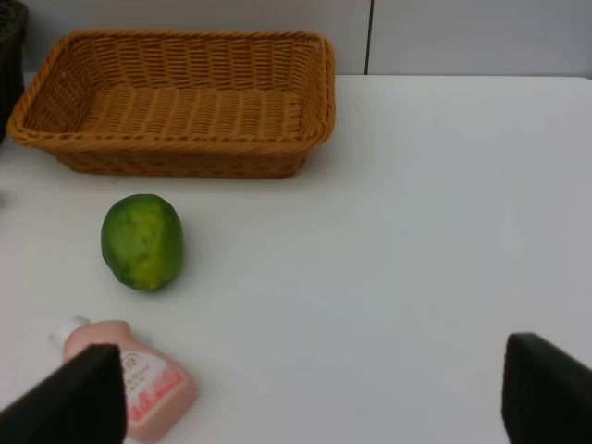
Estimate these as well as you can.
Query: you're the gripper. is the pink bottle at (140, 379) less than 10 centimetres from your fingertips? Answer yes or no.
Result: no
